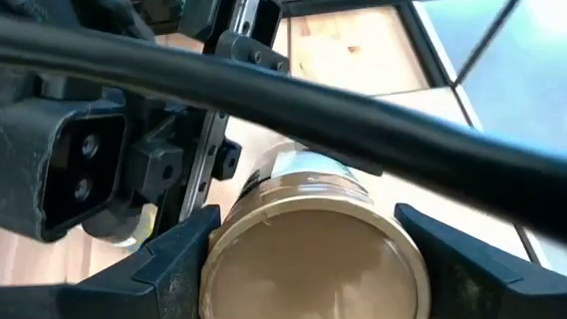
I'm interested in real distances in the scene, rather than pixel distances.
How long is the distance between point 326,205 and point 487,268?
0.035m

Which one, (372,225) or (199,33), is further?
(199,33)

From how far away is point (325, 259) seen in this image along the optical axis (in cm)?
8.1

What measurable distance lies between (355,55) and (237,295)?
0.445 meters

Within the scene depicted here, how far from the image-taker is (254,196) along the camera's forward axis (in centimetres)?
9.0

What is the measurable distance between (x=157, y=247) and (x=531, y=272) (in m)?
0.078

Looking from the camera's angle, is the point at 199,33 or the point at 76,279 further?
the point at 76,279

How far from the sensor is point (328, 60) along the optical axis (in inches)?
18.33

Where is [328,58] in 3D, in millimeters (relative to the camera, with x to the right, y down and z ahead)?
(64, -145, 467)

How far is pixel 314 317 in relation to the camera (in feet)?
0.276

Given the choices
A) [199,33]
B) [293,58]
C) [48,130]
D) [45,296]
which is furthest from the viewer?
[293,58]

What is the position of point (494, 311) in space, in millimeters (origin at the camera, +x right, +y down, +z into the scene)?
(40, 29, 61)

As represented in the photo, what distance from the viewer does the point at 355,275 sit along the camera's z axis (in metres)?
0.082

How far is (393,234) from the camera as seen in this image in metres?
0.078

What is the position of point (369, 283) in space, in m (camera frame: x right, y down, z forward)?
(0.022, 0.032, 0.082)

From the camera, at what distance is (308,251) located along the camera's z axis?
81mm

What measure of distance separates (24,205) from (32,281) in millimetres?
319

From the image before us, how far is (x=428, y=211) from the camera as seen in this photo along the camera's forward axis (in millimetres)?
326

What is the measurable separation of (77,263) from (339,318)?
0.357 m

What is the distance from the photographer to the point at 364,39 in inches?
19.09

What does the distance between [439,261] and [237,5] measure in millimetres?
129

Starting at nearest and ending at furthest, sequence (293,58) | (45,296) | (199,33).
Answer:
1. (45,296)
2. (199,33)
3. (293,58)

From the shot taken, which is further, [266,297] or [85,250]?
[85,250]
